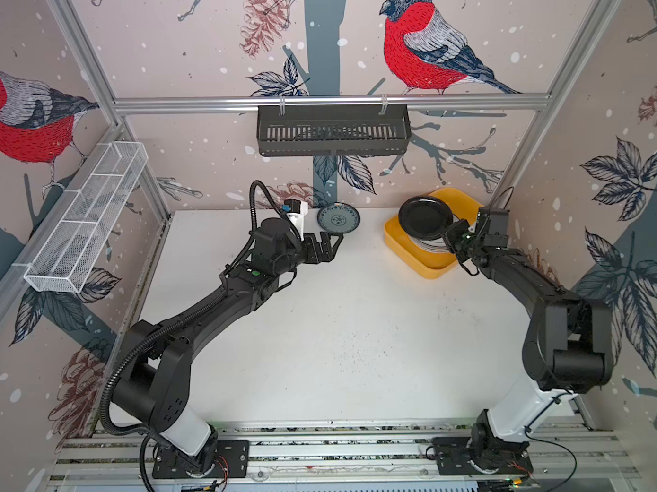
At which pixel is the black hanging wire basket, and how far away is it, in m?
(294, 133), 1.076 m
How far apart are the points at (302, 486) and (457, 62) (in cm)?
106.8
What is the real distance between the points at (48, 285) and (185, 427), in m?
0.397
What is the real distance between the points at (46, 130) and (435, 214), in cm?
97.9
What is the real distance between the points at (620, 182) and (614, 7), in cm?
39.3
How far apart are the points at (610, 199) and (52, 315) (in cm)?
124.7
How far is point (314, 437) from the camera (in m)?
0.789
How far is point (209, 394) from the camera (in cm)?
82.2
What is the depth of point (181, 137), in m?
1.047
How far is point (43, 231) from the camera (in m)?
0.695
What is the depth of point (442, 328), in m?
0.956
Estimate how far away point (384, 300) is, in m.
1.020
